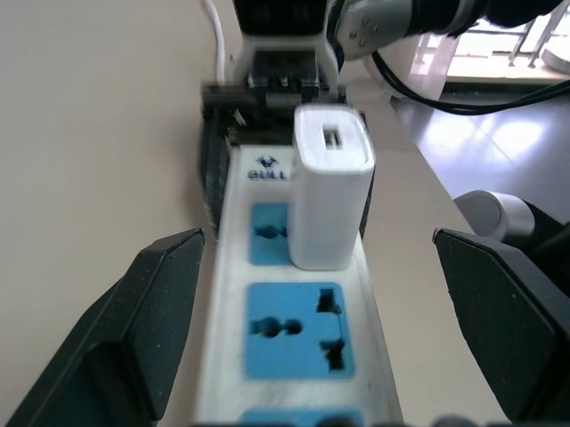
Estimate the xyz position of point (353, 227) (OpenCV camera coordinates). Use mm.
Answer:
(21, 4, 112)

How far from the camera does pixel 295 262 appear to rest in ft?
0.401

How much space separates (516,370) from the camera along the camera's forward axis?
0.223ft

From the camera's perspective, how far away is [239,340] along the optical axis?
4.02 inches

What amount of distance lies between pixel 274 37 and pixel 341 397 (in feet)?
0.590

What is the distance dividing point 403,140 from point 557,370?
0.732 ft

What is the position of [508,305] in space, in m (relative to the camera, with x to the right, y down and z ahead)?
(0.045, 0.018, 0.070)

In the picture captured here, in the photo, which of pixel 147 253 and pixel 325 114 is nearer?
pixel 147 253

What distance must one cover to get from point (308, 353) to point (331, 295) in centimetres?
2.1

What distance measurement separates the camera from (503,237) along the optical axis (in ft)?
1.161

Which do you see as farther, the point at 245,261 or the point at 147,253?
the point at 245,261

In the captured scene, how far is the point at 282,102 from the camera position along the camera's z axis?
0.192 meters

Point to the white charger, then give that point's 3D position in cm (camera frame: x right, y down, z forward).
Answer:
[329,200], at (1.3, -0.4, 10.5)

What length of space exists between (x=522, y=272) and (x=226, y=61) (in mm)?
331

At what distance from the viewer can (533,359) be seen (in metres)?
0.063

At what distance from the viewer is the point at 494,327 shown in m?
0.075

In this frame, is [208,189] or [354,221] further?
[208,189]

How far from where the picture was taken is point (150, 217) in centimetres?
18.9
